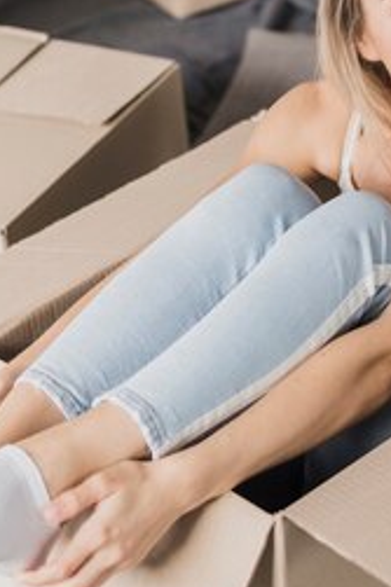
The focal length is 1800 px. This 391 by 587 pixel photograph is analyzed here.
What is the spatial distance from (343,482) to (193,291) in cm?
28

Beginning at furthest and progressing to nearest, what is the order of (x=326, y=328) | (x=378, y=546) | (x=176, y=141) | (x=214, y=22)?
(x=214, y=22) > (x=176, y=141) > (x=326, y=328) > (x=378, y=546)

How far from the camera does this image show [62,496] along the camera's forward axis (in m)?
1.42

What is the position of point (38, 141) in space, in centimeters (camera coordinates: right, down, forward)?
(-19, -18, 217)

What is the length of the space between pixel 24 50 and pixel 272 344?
3.16ft

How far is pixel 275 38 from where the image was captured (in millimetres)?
2797

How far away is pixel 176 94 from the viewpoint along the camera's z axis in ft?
7.60

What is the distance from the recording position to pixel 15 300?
5.49 feet

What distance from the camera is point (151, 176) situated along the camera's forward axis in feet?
6.19

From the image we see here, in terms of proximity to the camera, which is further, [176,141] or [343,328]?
[176,141]

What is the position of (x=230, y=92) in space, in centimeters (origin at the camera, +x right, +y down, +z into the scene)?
(5, -30, 269)

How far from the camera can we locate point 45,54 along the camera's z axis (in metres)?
2.34

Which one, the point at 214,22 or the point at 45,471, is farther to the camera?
the point at 214,22

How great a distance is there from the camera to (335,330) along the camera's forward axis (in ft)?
5.05

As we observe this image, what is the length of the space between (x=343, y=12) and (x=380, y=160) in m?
0.16

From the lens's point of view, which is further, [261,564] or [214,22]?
[214,22]

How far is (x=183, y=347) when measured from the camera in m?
1.50

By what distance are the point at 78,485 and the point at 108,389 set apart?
0.13 m

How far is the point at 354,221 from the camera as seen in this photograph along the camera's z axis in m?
1.55

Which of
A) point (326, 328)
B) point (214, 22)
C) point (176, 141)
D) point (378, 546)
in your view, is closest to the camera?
point (378, 546)

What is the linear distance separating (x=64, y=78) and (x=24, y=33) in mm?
144

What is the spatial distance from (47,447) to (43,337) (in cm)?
19

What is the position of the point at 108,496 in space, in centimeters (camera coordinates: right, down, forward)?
(-7, 16, 141)
